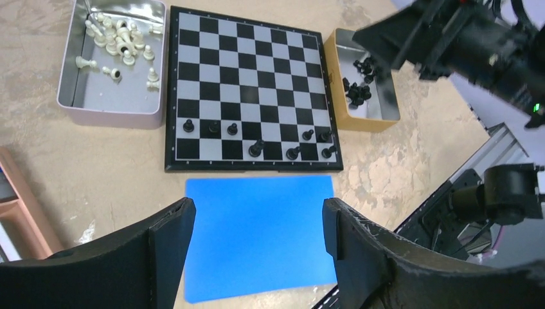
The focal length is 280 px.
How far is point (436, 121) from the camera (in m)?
0.60
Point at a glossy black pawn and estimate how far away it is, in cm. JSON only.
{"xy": [187, 125], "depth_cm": 38.5}
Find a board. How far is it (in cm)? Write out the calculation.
Location: (249, 80)
Edges: (168, 88), (330, 89)
Apparent size = √((330 - 168)² + (89 - 88)²) = 162 px
Real size ≈ 27.6 cm
Distance from the camera = focal length · real size / apparent size = 280 · 27.6 / 162 = 47.7 cm
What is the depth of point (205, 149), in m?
0.40
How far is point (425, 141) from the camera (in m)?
0.57
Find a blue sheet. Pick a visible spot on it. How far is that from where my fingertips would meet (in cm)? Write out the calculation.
Where the fingertips would meet: at (262, 204), depth ≈ 14.8 cm
Blue sheet: at (256, 253), depth ≈ 38.6 cm
Ahead = object depth - fingertip depth = 38.6 - 14.8 = 23.8 cm
Right of the fingertips ≈ -2.1 cm
Down from the fingertips ≈ 11.0 cm
Total distance = √(ahead² + right² + down²) = √(23.8² + (-2.1)² + 11.0²) = 26.3 cm
